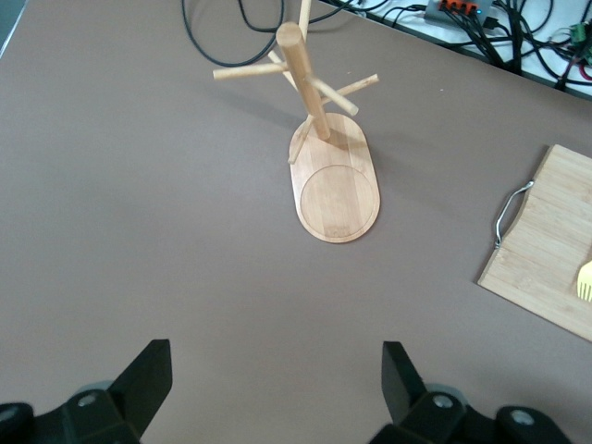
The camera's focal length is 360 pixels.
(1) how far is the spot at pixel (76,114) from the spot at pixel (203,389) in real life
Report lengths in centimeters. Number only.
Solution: 57.4
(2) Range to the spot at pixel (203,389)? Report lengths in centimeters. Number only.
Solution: 61.0
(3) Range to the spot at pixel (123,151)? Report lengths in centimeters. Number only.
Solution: 67.1
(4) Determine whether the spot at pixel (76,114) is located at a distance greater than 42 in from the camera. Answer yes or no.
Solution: No
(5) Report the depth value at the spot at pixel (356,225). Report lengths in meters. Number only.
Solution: 0.578
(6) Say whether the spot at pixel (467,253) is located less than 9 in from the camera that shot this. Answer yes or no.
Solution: No
